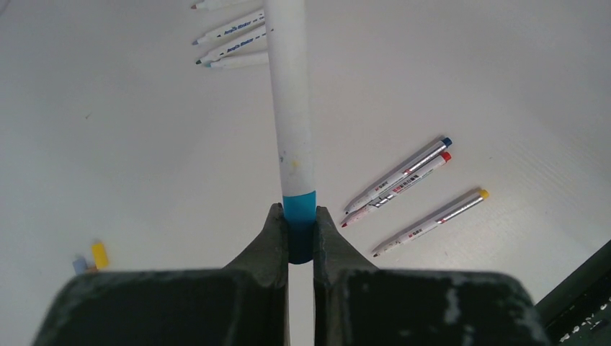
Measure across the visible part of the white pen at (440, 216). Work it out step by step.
Physical span ≈ 13.6 cm
Edge pixels: (372, 253), (488, 192)
Apparent span = √((488 - 372)² + (253 - 192)²) = 131 px
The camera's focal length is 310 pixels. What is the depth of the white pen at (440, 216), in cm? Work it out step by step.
Distance = focal length × physical span / apparent span = 310 × 13.6 / 131 = 32.2 cm
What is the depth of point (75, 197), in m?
0.395
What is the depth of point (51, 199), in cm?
40.1
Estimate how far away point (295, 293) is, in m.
0.067
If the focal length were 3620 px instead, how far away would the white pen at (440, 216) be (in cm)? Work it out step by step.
Distance = focal length × physical span / apparent span = 3620 × 13.6 / 131 = 375.8 cm
